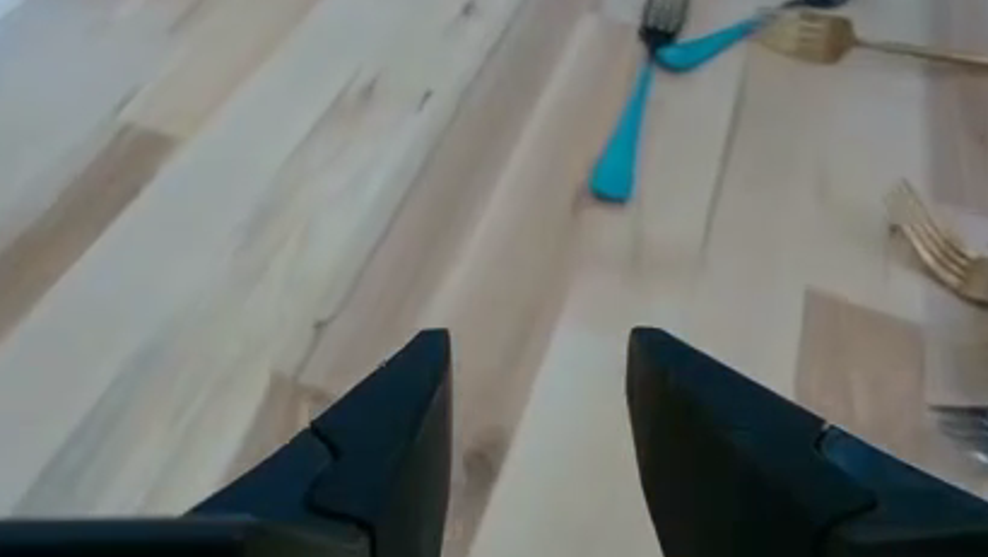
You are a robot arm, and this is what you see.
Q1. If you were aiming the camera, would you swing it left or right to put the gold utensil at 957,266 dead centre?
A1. right

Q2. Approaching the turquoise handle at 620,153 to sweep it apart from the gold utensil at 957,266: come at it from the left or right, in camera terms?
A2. right

